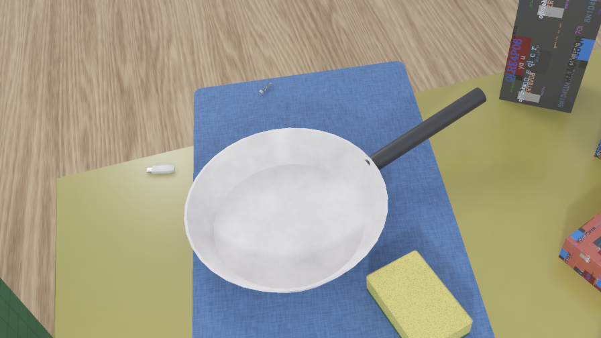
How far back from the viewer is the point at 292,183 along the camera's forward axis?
0.806 metres

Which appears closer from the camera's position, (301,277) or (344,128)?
(301,277)

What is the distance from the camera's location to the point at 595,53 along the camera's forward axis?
3.018 feet

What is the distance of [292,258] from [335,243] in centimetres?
5.3

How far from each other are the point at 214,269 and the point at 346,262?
0.152m

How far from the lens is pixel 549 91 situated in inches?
32.83

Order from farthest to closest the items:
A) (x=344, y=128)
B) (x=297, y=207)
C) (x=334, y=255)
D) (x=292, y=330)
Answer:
(x=344, y=128)
(x=297, y=207)
(x=334, y=255)
(x=292, y=330)

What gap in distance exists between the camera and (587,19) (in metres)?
0.738

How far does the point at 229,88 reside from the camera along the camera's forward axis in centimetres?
94.2

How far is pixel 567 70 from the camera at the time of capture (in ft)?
2.623

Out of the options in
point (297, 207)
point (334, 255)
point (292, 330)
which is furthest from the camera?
point (297, 207)

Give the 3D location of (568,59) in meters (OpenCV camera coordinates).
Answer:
(0.337, -0.138, 0.787)

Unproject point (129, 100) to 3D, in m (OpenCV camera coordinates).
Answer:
(-0.602, -0.241, 2.201)

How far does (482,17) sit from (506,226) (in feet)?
5.775

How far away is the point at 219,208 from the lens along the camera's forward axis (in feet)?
2.595

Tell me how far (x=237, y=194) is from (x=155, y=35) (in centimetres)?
178.7

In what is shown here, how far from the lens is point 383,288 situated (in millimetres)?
668

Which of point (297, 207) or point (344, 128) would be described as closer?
point (297, 207)

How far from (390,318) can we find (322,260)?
10.9cm

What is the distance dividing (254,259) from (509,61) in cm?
42.1

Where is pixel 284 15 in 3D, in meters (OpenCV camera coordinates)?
(-0.064, -0.600, 2.443)

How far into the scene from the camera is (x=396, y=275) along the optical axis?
676 mm

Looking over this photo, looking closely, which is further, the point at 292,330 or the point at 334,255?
the point at 334,255
